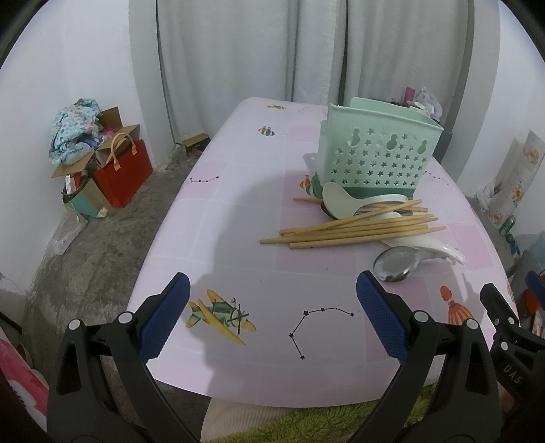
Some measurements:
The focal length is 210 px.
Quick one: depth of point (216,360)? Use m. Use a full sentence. Point (216,360) sits 0.153 metres from the camera.
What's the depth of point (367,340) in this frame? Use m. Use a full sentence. The range from the camera to point (367,340) is 0.166 metres.
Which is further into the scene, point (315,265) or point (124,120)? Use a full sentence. Between point (315,265) and point (124,120), the more distant from the lens is point (124,120).
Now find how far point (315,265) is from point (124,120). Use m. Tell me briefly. Straight-line distance, point (124,120) to point (315,265): 1.310 metres.
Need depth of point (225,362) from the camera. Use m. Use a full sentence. Seen from the camera, point (225,362) lies at a depth of 0.153 metres.
